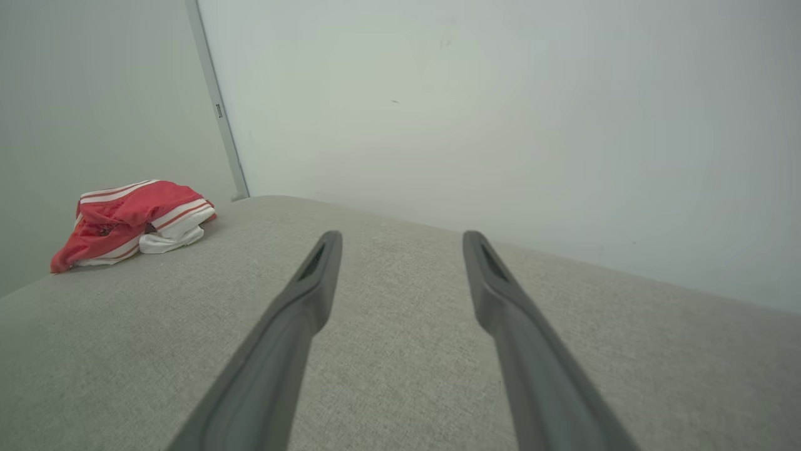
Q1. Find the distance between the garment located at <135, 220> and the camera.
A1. It's 37.6 cm away.

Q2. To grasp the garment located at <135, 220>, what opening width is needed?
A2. 9.2 cm wide.

